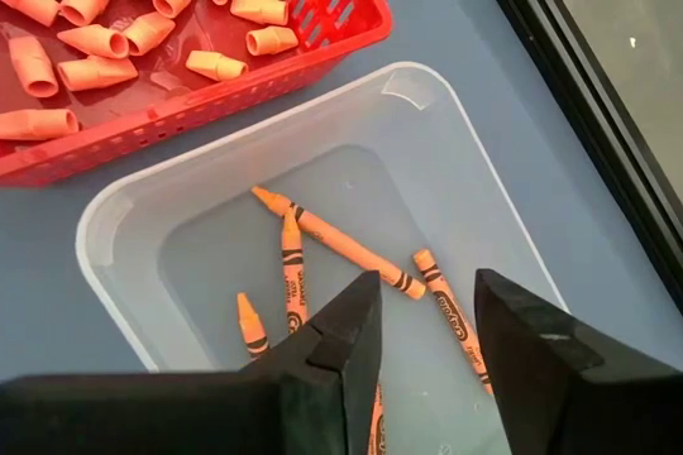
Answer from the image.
If this image is rotated 90 degrees counterclockwise, would the orange crayon at x=278, y=202 end up above or below the gripper?
1: below
2: above
1
Relative to the short orange-red wax crayon at x=253, y=330, does the gripper go away from or toward it when sliding slightly left in the camera's view?
1: toward
2: away from
1
